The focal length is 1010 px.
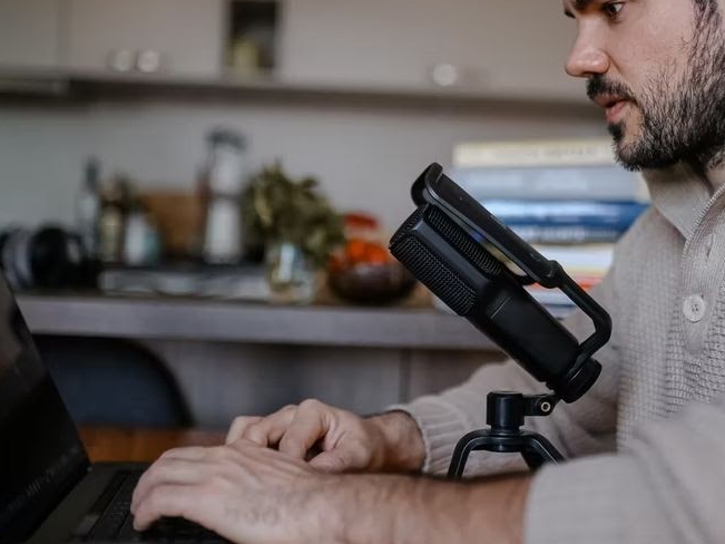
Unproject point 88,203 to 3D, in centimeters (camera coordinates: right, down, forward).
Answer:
(-90, -23, 342)

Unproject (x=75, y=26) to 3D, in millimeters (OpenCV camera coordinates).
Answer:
(-911, -782, 3295)

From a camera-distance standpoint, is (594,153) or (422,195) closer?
(422,195)

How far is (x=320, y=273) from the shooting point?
2.16 metres

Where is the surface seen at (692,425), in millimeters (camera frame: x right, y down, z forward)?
(213, 99, 640)

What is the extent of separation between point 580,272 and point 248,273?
1.57 m

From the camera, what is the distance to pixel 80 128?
11.7ft

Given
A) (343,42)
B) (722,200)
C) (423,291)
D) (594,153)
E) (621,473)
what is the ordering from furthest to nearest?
1. (343,42)
2. (423,291)
3. (594,153)
4. (722,200)
5. (621,473)

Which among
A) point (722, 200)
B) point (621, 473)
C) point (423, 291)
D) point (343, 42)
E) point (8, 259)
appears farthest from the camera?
point (343, 42)

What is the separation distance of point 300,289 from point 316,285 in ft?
0.62

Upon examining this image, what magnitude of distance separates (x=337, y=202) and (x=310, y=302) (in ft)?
5.58

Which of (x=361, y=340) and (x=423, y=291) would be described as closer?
(x=361, y=340)

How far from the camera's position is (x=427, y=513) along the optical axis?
0.68 m

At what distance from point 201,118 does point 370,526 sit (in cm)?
300

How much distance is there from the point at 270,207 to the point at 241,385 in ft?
1.18

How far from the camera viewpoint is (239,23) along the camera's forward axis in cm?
346

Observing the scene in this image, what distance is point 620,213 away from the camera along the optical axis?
1677 mm

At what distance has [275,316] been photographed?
1.77 metres

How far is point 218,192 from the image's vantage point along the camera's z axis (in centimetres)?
335

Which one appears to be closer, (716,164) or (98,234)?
(716,164)

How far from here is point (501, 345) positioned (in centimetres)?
90

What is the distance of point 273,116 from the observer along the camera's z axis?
3529 millimetres

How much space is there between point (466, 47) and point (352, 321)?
5.79 feet
